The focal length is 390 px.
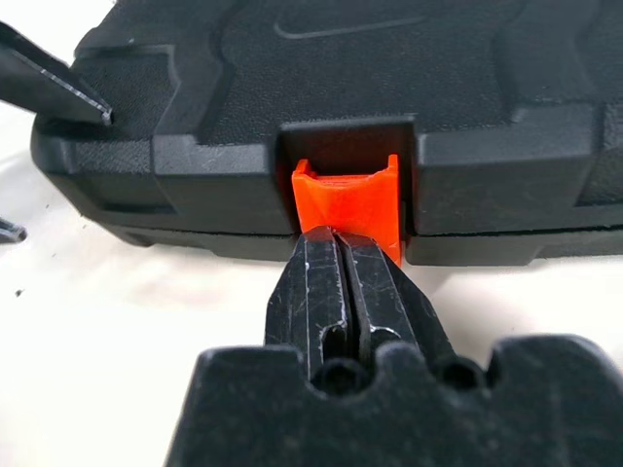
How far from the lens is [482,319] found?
0.407 feet

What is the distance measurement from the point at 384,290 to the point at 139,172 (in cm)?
8.3

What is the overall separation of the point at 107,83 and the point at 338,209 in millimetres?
97

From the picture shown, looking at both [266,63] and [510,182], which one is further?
[266,63]

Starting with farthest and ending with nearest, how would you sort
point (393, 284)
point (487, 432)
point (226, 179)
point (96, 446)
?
point (96, 446) → point (226, 179) → point (393, 284) → point (487, 432)

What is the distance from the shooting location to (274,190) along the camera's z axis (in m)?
0.105

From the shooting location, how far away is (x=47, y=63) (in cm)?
11.4

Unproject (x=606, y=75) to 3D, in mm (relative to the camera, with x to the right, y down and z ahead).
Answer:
(71, -37, 90)

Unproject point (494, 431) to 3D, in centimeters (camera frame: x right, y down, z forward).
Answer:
(2.5, 2.6, 4.9)

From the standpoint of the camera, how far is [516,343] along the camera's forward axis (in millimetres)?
62

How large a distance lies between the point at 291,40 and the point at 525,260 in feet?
0.347

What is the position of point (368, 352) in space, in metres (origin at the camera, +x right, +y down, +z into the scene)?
(0.011, 0.021, 0.066)

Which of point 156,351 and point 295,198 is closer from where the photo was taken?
point 295,198

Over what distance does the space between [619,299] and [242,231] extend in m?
0.121

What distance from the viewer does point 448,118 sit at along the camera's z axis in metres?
0.092

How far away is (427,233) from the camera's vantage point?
11.4 cm

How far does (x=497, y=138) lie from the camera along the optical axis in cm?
8.9

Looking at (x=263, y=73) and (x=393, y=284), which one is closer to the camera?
(x=393, y=284)

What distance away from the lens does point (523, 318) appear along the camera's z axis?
0.398 feet

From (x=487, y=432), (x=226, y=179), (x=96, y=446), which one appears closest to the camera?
(x=487, y=432)

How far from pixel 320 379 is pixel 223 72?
0.331 ft

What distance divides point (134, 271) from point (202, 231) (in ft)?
0.168

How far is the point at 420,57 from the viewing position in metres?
0.106
